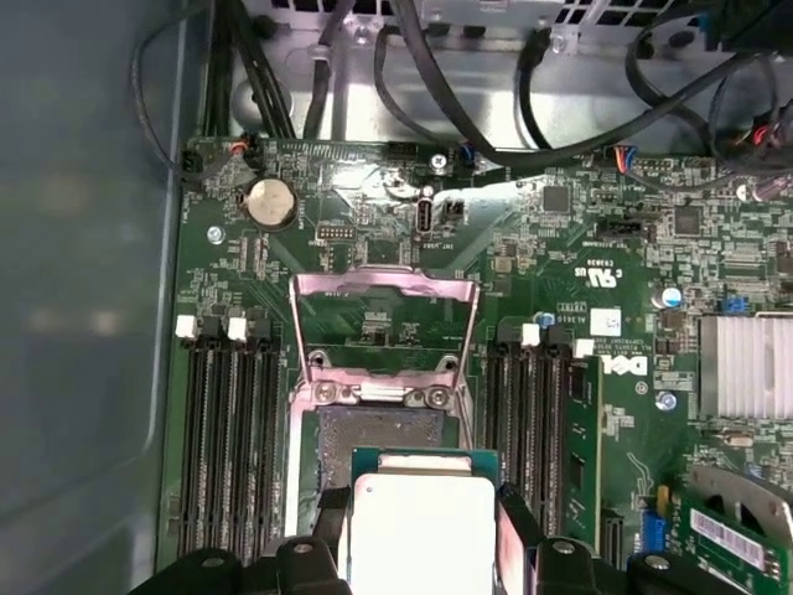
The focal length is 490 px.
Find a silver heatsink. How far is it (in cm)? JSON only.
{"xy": [747, 352], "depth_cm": 20.0}
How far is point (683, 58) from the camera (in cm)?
23.4
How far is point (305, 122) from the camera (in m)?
0.229
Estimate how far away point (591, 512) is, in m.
0.175
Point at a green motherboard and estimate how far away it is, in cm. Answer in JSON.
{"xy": [585, 275], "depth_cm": 21.1}
